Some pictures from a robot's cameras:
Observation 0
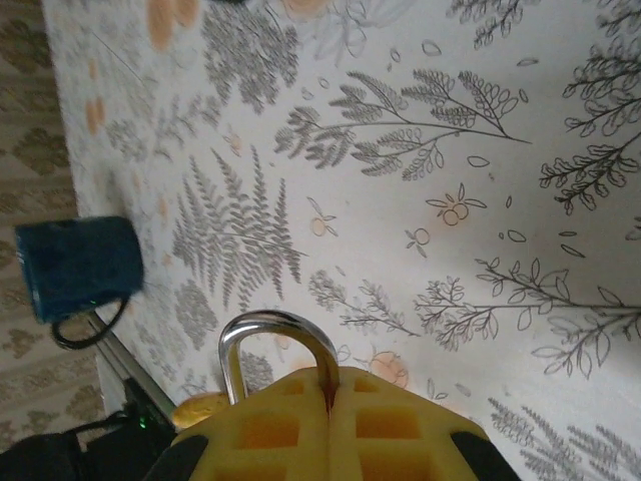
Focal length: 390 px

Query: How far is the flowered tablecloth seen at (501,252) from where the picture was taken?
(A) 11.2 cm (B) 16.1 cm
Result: (A)
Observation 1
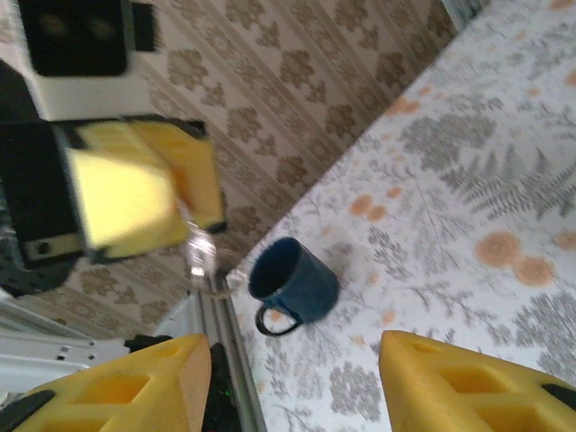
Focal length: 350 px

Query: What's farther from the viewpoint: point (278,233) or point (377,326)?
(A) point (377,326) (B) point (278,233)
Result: (B)
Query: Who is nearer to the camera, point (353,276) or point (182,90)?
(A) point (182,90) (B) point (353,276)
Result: (B)
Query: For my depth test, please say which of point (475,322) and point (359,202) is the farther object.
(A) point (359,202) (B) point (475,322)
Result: (A)
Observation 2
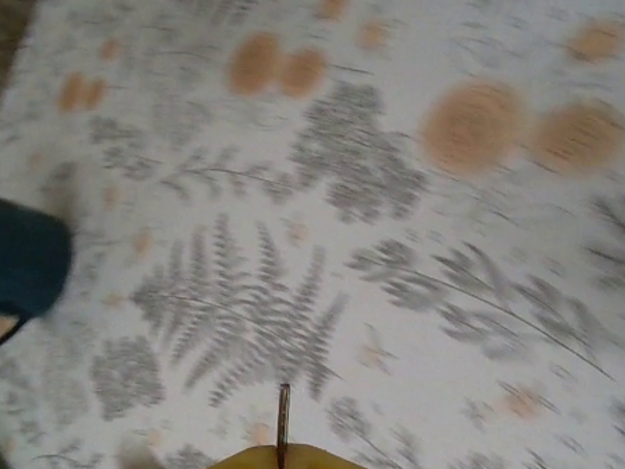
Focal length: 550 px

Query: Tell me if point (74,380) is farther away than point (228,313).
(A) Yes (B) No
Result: (A)
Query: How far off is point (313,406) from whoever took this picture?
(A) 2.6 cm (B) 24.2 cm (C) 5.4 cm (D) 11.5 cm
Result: (B)
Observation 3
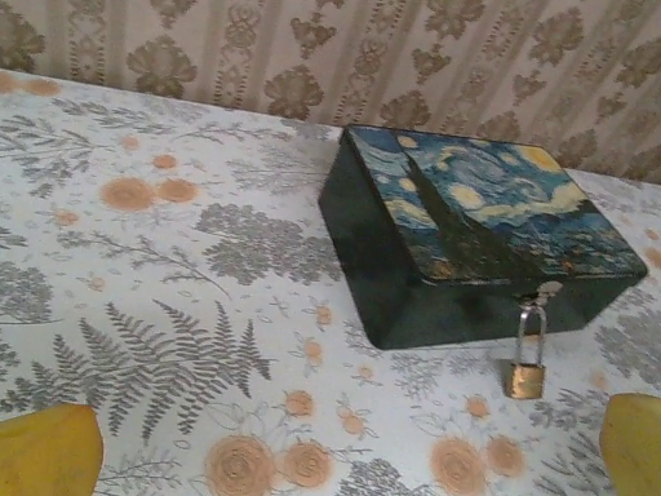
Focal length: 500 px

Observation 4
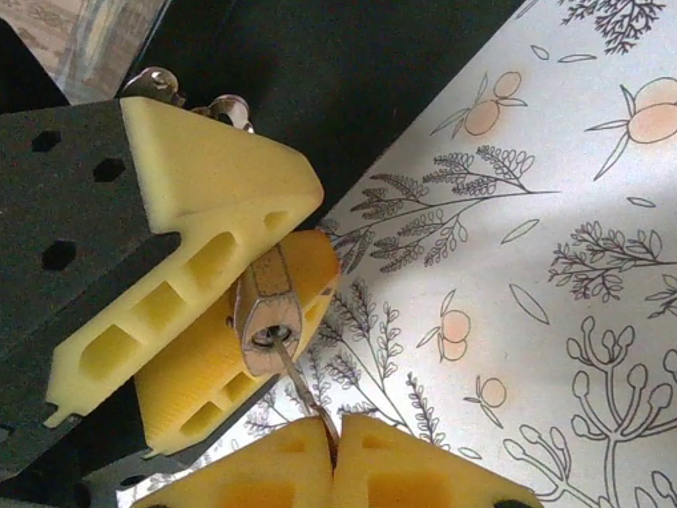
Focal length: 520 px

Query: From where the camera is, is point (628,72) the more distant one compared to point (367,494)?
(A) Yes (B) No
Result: (A)
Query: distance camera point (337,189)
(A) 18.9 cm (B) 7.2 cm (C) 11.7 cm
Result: (A)
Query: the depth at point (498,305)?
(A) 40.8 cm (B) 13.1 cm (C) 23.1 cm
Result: (B)
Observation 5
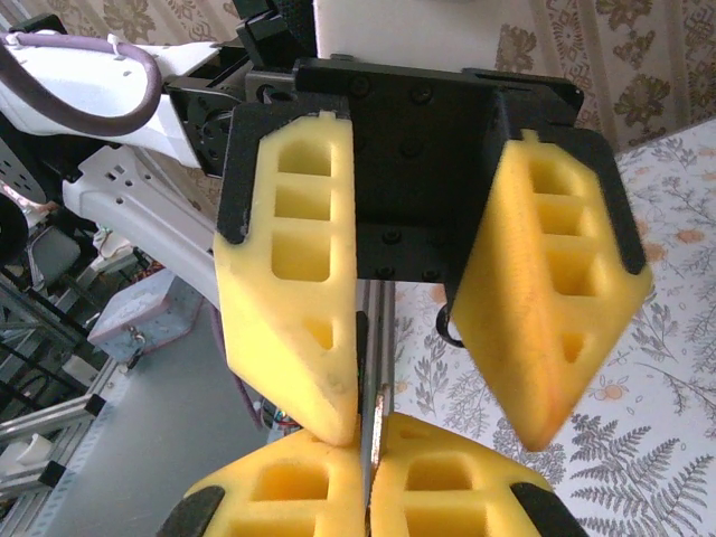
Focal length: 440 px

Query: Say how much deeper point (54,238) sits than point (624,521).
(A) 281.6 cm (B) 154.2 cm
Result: (A)
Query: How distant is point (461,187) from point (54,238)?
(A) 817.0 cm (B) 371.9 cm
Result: (B)
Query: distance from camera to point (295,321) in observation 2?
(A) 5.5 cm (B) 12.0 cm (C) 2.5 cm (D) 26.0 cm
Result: (D)
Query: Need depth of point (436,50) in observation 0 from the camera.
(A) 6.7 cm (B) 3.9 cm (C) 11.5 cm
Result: (C)
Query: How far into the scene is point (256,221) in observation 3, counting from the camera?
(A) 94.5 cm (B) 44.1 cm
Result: (B)
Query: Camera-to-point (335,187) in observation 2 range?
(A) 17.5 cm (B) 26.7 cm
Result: (B)
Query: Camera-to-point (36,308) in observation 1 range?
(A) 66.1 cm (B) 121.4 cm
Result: (A)
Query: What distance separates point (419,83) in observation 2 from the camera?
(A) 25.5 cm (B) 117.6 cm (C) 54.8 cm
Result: (A)
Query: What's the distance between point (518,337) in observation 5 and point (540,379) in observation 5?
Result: 1.2 cm
